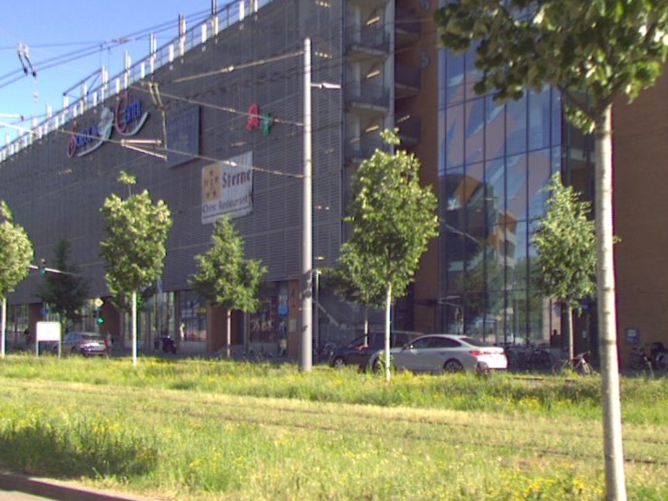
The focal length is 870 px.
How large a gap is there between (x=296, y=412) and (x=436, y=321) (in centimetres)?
3414

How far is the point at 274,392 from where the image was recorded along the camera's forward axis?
67.1 ft

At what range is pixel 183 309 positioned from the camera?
6508 cm

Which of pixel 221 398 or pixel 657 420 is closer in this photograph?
pixel 657 420

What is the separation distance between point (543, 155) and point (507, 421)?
27.2m

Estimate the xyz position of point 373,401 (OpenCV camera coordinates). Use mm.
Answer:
(821, 3103, 18137)

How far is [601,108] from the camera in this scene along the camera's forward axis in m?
6.02

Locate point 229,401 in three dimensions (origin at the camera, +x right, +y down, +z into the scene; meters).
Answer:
(-2.35, 3.30, 19.19)

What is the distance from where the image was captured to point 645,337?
39.5 m

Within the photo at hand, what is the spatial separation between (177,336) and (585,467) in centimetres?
5803

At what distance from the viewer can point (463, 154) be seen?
146ft

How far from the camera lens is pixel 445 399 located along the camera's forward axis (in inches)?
694

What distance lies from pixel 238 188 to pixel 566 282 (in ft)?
102

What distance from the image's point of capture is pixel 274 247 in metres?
54.8

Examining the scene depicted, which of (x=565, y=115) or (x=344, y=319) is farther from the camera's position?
(x=344, y=319)

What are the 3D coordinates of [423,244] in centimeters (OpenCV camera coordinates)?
(228, -14, 2234)

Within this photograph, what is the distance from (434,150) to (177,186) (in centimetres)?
2367

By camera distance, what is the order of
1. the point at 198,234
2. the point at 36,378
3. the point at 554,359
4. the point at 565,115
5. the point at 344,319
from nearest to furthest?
the point at 565,115 < the point at 36,378 < the point at 554,359 < the point at 344,319 < the point at 198,234

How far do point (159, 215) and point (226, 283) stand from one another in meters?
14.7

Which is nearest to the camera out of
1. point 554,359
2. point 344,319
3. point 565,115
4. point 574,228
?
point 565,115

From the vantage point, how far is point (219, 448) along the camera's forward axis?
9900 millimetres

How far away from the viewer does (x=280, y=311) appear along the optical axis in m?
54.2

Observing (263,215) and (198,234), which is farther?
(198,234)
